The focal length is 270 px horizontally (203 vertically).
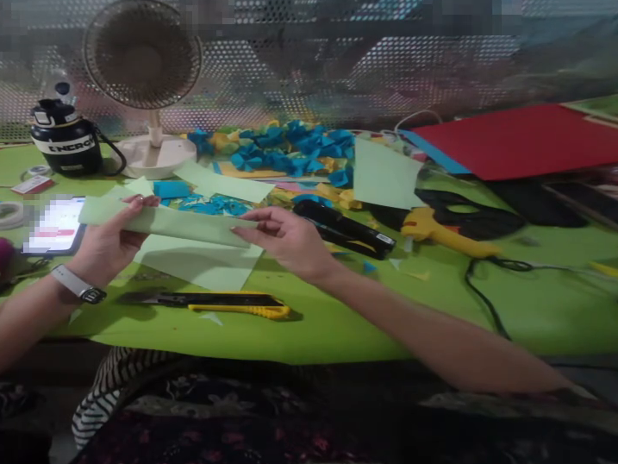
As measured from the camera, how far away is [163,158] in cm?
48.3

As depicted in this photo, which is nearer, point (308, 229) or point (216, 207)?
point (308, 229)

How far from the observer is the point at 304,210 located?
43.9cm

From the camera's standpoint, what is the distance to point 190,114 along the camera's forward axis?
68.0cm

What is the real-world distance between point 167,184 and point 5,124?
1.843ft

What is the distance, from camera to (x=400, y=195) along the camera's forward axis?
0.554m

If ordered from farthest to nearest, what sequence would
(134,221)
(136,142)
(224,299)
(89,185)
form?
(136,142) → (89,185) → (224,299) → (134,221)

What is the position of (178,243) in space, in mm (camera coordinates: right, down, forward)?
(-183, 25, 370)

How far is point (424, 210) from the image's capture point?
0.539 metres

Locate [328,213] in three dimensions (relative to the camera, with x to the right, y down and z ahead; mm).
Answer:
(25, -35, 442)

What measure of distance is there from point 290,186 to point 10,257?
50.7 cm

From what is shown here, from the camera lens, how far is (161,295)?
11.31 inches

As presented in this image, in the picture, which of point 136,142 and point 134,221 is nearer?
point 134,221

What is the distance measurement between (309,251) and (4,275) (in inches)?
15.12

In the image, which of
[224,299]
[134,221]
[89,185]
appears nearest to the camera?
[134,221]

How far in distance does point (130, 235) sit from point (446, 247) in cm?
44.7

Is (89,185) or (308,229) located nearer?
(308,229)

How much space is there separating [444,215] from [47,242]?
0.636 m

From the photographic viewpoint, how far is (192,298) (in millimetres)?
295

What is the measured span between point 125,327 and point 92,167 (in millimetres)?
407

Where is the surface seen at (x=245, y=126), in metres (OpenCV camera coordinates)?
(-0.142, -0.344, 0.656)

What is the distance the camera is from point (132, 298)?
10.99 inches

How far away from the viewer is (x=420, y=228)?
0.501 m
